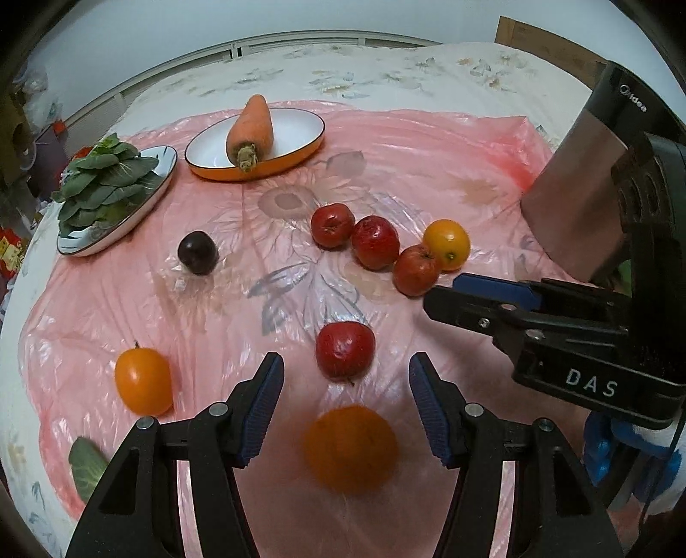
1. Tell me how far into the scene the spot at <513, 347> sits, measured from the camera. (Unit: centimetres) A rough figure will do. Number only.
8
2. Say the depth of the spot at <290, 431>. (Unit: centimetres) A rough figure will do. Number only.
12
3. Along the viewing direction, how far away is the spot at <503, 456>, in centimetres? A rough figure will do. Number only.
5
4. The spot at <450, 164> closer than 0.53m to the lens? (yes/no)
Yes.
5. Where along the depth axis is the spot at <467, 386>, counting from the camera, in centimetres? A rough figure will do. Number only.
14
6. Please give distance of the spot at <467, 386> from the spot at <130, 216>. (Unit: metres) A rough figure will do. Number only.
0.31
